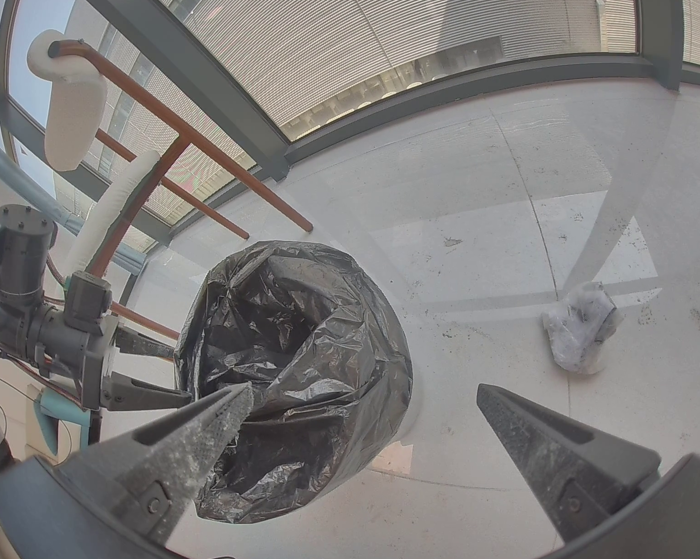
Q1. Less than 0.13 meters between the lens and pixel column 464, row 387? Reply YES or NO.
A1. NO

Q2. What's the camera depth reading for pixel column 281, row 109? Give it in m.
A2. 0.782

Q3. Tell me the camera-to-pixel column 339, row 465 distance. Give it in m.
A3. 0.123

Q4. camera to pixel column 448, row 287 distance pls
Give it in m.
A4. 0.377

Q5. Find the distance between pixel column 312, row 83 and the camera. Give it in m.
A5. 0.673

